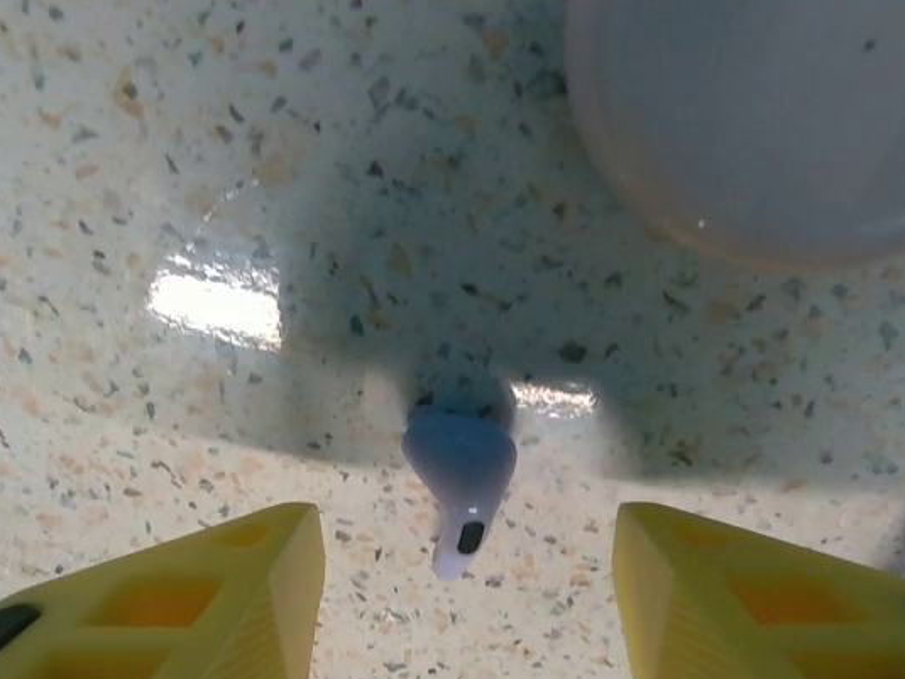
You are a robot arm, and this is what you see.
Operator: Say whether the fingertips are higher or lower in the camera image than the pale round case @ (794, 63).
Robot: lower
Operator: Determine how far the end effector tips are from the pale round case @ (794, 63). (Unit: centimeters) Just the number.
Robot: 7.1
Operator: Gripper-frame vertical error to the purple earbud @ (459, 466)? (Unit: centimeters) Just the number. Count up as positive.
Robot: 1.0
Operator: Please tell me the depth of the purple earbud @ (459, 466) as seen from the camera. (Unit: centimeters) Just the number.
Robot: 9.1
